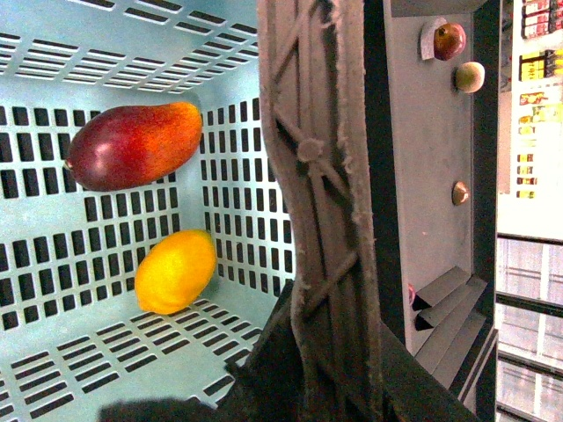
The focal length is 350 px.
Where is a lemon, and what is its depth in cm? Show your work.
Pixel: (177, 272)
Endpoints: (145, 310), (206, 232)
Span in pixels = √((206 - 145)² + (310 - 232)²) = 99 px
Real span ≈ 9.5 cm
Depth = focal length × real span / span in pixels = 350 × 9.5 / 99 = 33.6 cm
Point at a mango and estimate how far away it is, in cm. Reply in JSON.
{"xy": [133, 145], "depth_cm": 27.0}
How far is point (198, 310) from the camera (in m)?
0.35
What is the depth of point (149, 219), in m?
0.34
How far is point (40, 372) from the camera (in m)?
0.26
